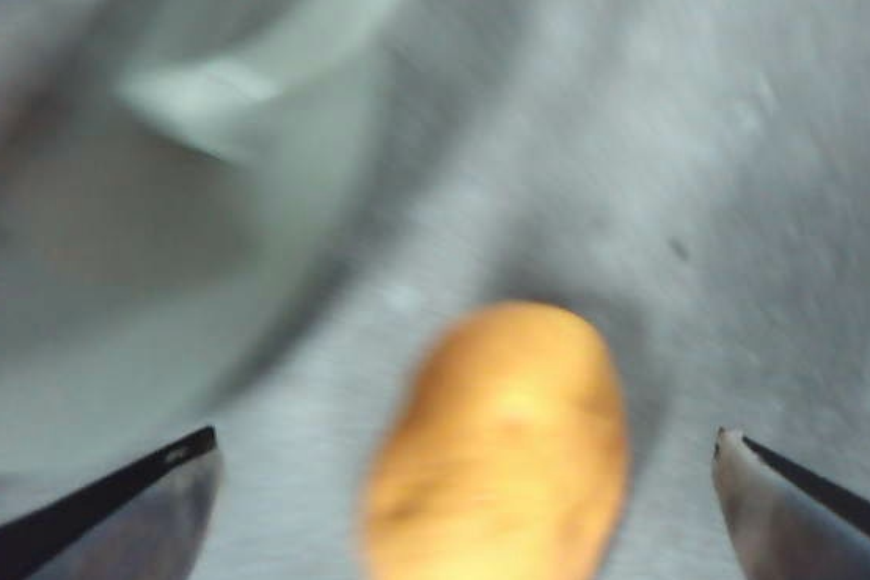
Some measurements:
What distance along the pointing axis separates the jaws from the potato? Around 20 mm
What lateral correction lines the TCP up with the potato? 6 mm to the right
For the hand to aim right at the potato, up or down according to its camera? Down
